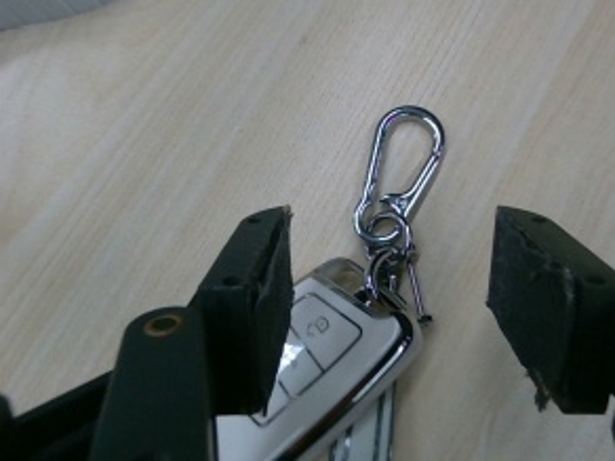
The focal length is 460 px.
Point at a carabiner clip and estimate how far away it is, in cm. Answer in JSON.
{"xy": [403, 203], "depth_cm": 13.9}
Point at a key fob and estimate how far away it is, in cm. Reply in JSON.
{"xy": [354, 342], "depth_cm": 11.1}
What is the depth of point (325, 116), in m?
0.149
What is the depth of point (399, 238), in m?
0.134
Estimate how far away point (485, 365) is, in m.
0.130
